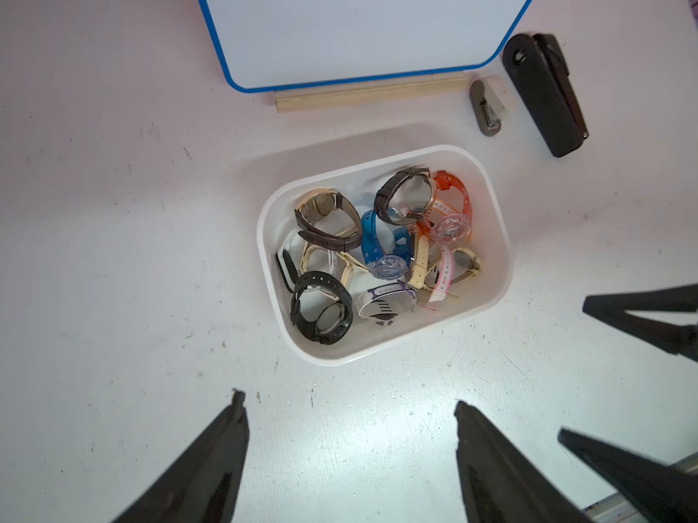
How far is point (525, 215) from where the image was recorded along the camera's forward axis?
38.3cm

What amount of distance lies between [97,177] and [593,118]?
63.4 centimetres

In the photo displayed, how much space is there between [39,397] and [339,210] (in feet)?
1.10

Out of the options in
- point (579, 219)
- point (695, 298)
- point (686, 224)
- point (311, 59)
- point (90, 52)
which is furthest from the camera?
point (686, 224)

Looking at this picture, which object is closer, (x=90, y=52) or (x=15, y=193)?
(x=15, y=193)

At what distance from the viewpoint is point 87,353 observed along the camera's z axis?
0.29m

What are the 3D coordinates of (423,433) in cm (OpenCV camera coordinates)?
(8.5, 18.2, 33.4)

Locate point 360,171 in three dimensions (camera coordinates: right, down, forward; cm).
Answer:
(1.1, -8.4, 28.6)

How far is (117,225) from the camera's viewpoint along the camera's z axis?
301mm

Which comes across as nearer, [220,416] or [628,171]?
[220,416]

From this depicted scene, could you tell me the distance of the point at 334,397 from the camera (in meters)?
0.32

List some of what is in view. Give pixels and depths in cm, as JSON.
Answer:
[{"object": "whiteboard", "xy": [359, 36], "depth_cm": 26.6}, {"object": "storage box", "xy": [354, 355], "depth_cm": 26.7}]

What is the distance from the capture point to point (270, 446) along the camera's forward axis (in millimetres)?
306

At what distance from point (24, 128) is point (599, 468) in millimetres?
542

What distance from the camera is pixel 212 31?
0.765ft

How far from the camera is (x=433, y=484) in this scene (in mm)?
331

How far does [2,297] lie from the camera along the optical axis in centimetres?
27.8

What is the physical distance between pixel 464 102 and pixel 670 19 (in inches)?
16.04
